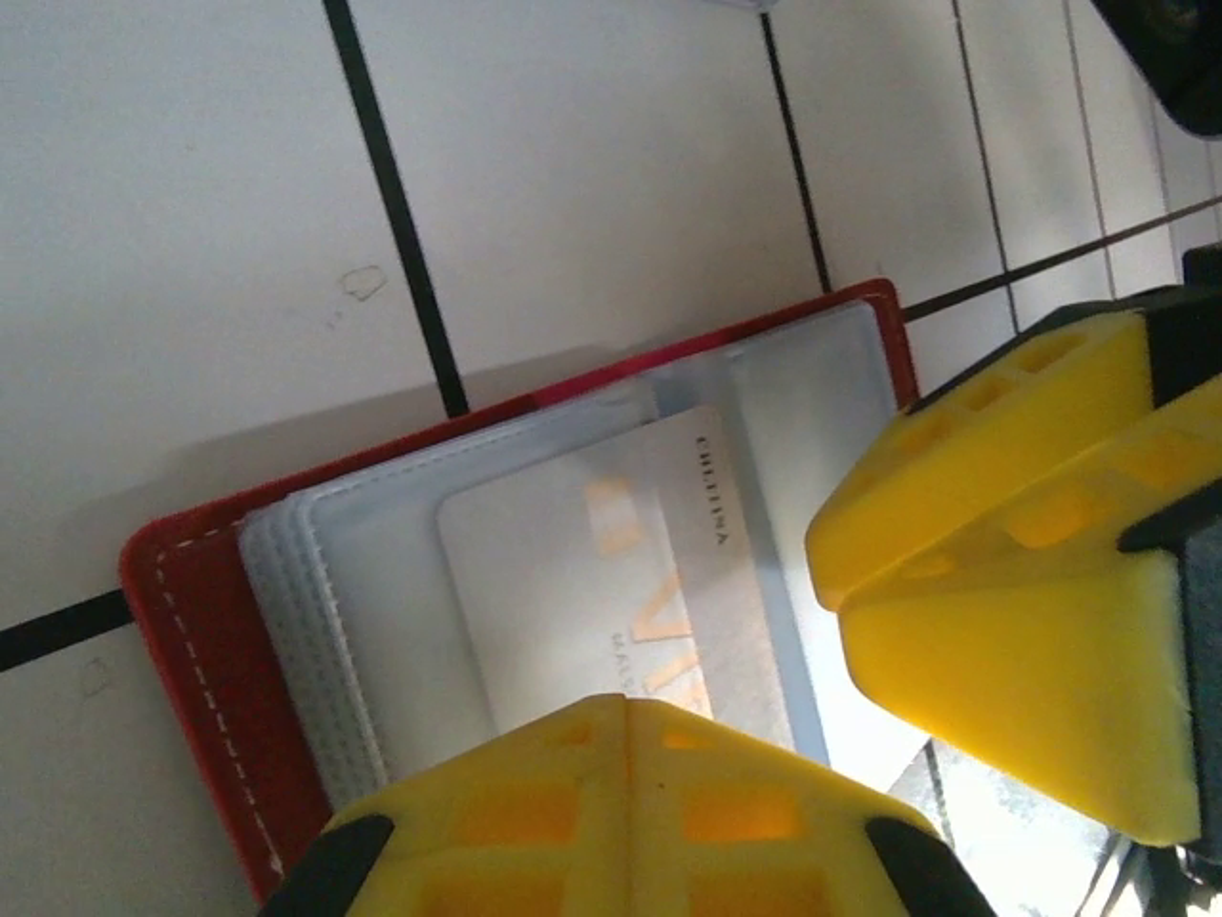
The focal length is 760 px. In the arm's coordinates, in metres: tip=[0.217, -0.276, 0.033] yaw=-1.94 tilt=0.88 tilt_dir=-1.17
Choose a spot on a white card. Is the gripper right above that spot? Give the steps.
White card: at (629, 574)
Going straight down, the gripper lands at: (508, 705)
Offset right in the picture ≈ 0.012 m
Offset up in the picture ≈ 0.020 m
Picture right, in the arm's axes = (cos(yaw), sin(yaw)) = (cos(-1.94), sin(-1.94)) = (-0.361, -0.933)
Picture up, in the arm's axes = (-sin(yaw), cos(yaw)) = (0.933, -0.361)
Move = offset right × picture right + offset up × picture up = 0.012 × (-0.361, -0.933) + 0.020 × (0.933, -0.361) = (0.014, -0.018) m
Target = tip + move = (0.217, -0.276) + (0.014, -0.018) = (0.231, -0.294) m
Distance to move = √(0.014² + (-0.018)²) = 0.023 m
Lined up (within 0.02 m)? 0.023 ≥ 0.02, so no
